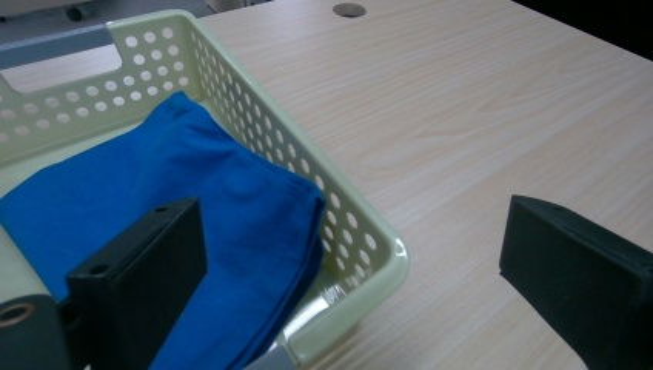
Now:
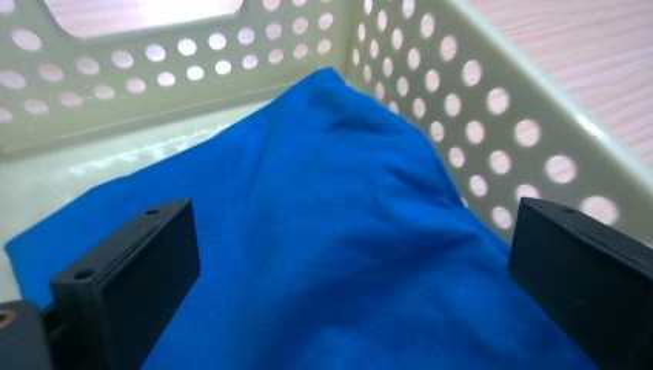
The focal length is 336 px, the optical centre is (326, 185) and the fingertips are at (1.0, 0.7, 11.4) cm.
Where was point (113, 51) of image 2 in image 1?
[45, 98]
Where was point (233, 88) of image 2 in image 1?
[129, 113]
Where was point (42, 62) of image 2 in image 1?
[3, 109]
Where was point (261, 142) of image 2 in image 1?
[142, 139]
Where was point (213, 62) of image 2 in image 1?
[111, 98]
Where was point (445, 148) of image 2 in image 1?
[246, 130]
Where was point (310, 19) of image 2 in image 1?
[168, 66]
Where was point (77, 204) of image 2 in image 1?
[33, 179]
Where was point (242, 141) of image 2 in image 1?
[131, 138]
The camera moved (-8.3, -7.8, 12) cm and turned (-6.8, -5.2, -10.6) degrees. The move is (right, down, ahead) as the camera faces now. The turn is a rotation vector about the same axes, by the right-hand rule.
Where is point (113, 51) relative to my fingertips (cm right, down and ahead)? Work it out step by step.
Same point in image 1: (45, 98)
Lens distortion: small
Without the rotation = (45, 98) rotated by (6.8, 5.2, 10.6) degrees = (105, 14)
Disparity in y = 14 - 51 = -37 px
Pixels from centre = 14 - 185 = -171 px
Depth = (focal length * move down - pixels from centre * move ahead) / disparity = (336 * (-7.8) - (-171) * 12) / (-37) = (-2620.8 - (-2052)) / (-37) = -568.8 / (-37) = 15.4 cm
Right of the camera = (x - centre x) * depth / focal length = (113 - 326) * 15.4 / 336 = -9.8 cm
Down from the camera = (y - centre y) * depth / focal length = (51 - 185) * 15.4 / 336 = -6.1 cm
From the fingertips = (right, down, depth) - fingertips = (-9.8, -6.1, 15.4) - (1.0, 0.7, 11.4) = (-10.8, -6.8, 4.0) cm
Would closing now pinch that exact spot? no
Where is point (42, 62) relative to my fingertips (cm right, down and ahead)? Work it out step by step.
Same point in image 1: (3, 109)
Lens distortion: small
Without the rotation = (3, 109) rotated by (6.8, 5.2, 10.6) degrees = (67, 19)
Disparity in y = 19 - 62 = -43 px
Pixels from centre = 19 - 185 = -166 px
Depth = (focal length * move down - pixels from centre * move ahead) / disparity = (336 * (-7.8) - (-166) * 12) / (-43) = (-2620.8 - (-1992)) / (-43) = -628.8 / (-43) = 14.6 cm
Right of the camera ≈ -12.5 cm
Down from the camera ≈ -5.4 cm
From the fingertips = (right, down, depth) - fingertips = (-12.5, -5.4, 14.6) - (1.0, 0.7, 11.4) = (-13.5, -6.1, 3.2) cm
Would closing now pinch that exact spot? no
